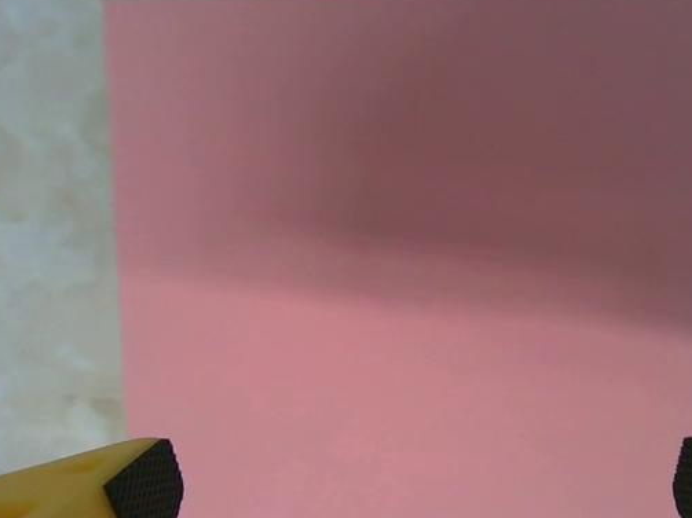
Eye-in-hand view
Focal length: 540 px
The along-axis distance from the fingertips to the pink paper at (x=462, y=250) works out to 55 millimeters.
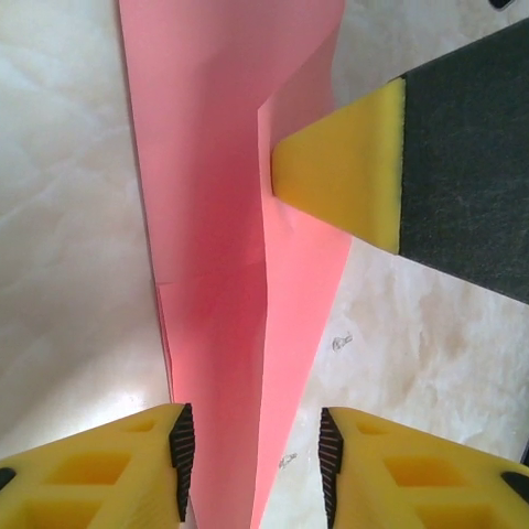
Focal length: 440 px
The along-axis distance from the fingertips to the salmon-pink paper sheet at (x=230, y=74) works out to 90 millimeters.
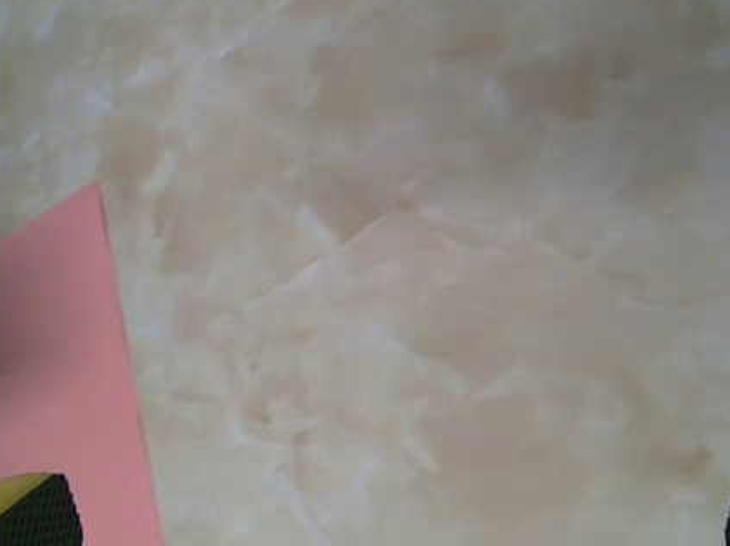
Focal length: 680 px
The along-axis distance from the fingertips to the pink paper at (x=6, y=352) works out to 207 millimeters.
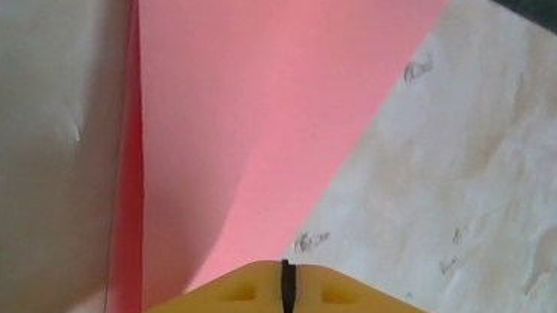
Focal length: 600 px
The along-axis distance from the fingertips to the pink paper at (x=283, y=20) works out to 41 millimeters.
